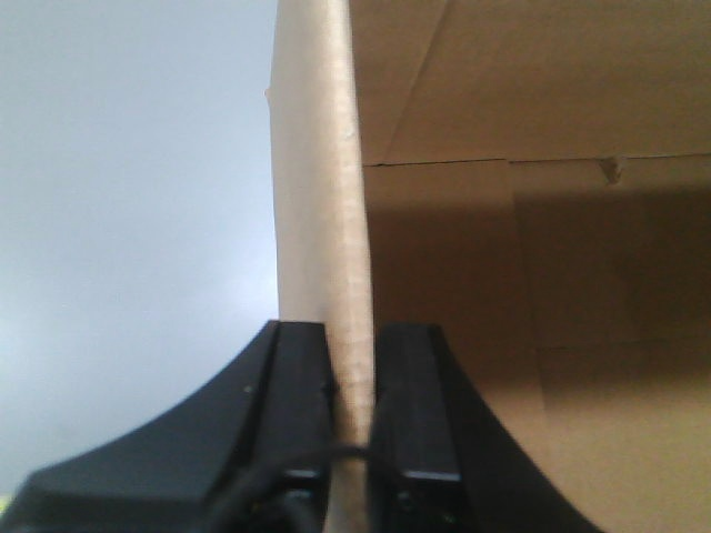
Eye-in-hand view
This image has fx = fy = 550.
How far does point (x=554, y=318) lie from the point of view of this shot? 13.7 inches
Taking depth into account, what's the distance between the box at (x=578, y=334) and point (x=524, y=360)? 1.5 inches
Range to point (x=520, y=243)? 14.2 inches
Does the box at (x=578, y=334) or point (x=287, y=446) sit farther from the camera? the box at (x=578, y=334)
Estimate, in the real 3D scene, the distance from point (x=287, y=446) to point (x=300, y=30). 4.1 inches
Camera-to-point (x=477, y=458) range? 2.9 inches
